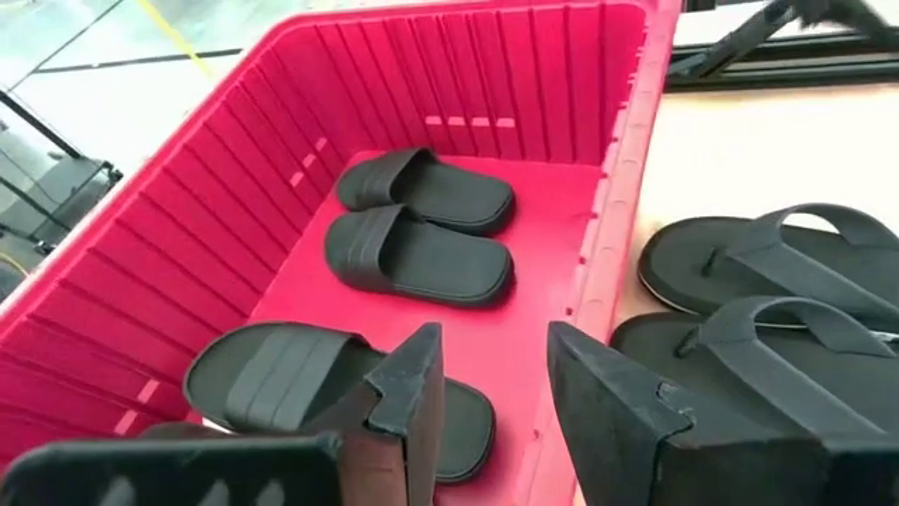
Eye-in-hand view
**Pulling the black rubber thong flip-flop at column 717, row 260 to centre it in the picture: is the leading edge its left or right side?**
Left.

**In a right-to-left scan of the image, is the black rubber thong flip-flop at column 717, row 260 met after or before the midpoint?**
Before.

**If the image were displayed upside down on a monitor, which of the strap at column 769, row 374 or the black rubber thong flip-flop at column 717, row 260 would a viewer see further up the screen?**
The strap.

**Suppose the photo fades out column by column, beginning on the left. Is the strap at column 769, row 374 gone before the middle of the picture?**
No.

